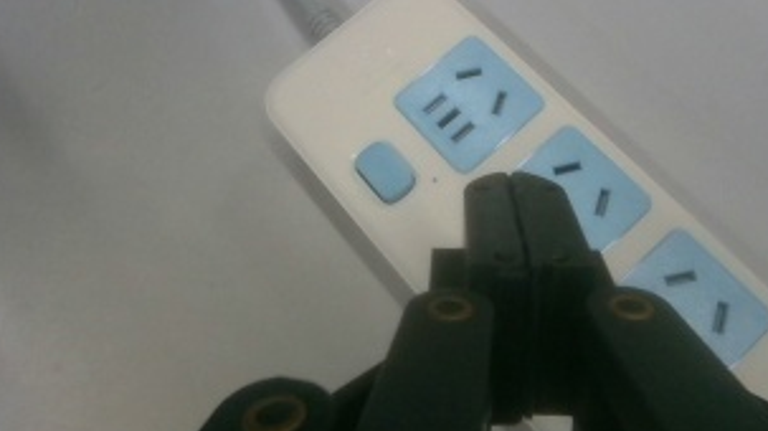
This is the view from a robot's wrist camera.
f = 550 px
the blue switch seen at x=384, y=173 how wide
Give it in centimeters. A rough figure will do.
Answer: 2 cm
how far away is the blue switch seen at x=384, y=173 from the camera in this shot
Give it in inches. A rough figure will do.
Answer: 6 in
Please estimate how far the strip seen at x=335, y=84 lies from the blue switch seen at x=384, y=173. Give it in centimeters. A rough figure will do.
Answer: 3 cm
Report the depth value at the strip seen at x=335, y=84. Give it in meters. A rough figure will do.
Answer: 0.17 m
